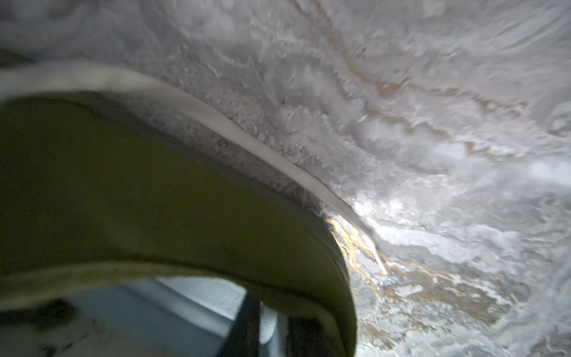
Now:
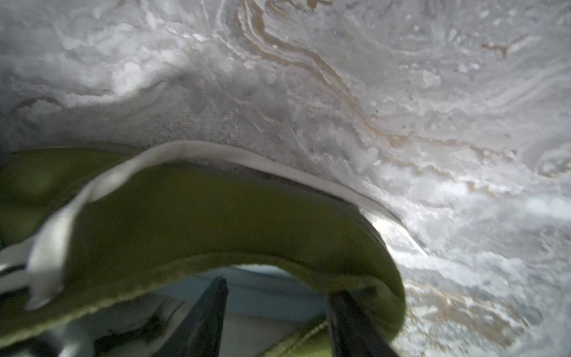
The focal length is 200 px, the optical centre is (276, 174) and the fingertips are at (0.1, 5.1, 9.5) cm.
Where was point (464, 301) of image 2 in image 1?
[451, 279]
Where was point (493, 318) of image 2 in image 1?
[480, 296]
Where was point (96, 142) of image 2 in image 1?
out of view
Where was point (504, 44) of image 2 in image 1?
out of view
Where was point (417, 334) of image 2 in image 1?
[399, 316]
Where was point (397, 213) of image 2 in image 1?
[383, 181]
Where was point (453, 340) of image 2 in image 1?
[436, 320]
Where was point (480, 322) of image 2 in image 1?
[466, 300]
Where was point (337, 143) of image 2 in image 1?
[314, 93]
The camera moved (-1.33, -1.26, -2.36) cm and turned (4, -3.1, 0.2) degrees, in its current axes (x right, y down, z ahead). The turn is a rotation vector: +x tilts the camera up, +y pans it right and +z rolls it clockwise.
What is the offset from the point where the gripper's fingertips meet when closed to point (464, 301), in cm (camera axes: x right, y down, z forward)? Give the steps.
Match in image 1: (451, 279)
Lens distortion: small
Without the rotation = (451, 279) rotated by (-4, 3.1, -0.2) degrees = (480, 303)
Disparity in x = 480 − 464 = 16 px
Pixels from centre = 480 − 276 = 204 px
Depth = (focal length × move right − pixels from centre × move ahead) / disparity = (200 × (-1.33) − 204 × (-2.36)) / 16 = (-266 − (-481.44)) / 16 = 215.44 / 16 = 13.5 cm
Right of the camera ≈ 12.7 cm
Down from the camera ≈ 8.0 cm
From the fingertips = (right, down, depth) − fingertips = (12.7, 8.0, 13.5) − (0.1, 5.1, 9.5) = (12.6, 2.9, 4.0) cm
If I closed now, would that point be between the fingertips? no
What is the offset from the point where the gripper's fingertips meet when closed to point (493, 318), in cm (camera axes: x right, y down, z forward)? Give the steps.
Match in image 1: (480, 296)
Lens distortion: small
Without the rotation = (480, 296) rotated by (-4, 3.1, -0.2) degrees = (515, 324)
Disparity in x = 515 − 493 = 22 px
Pixels from centre = 515 − 276 = 239 px
Depth = (focal length × move right − pixels from centre × move ahead) / disparity = (200 × (-1.33) − 239 × (-2.36)) / 22 = (-266 − (-564.04)) / 22 = 298.04 / 22 = 13.5 cm
Right of the camera ≈ 14.7 cm
Down from the camera ≈ 9.1 cm
From the fingertips = (right, down, depth) − fingertips = (14.7, 9.1, 13.5) − (0.1, 5.1, 9.5) = (14.6, 4.0, 4.0) cm
If I closed now, would that point be between the fingertips? no
